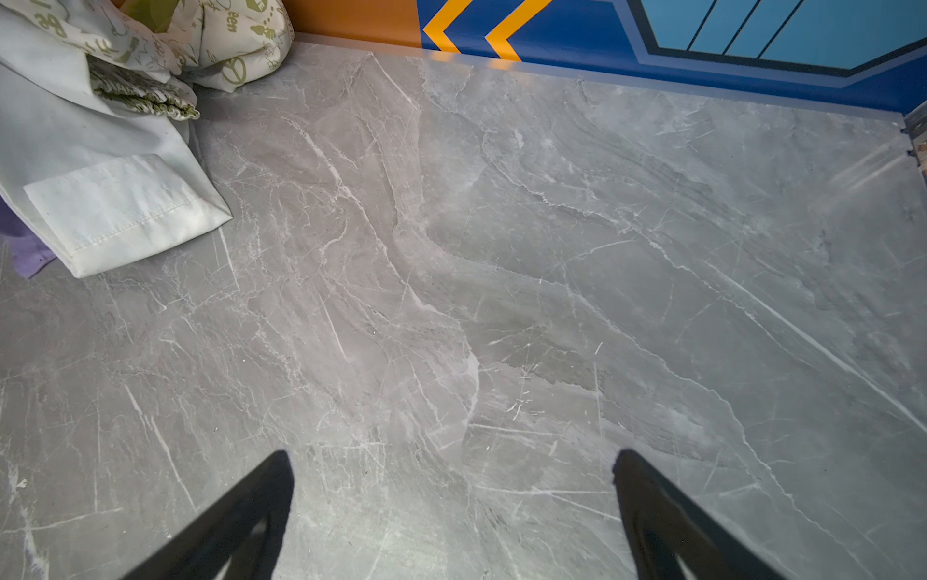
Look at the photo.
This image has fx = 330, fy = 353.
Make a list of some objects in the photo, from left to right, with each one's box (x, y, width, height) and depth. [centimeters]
white cloth: [0, 0, 294, 92]; 37.3 cm
green patterned cloth: [87, 56, 112, 64]; 32.7 cm

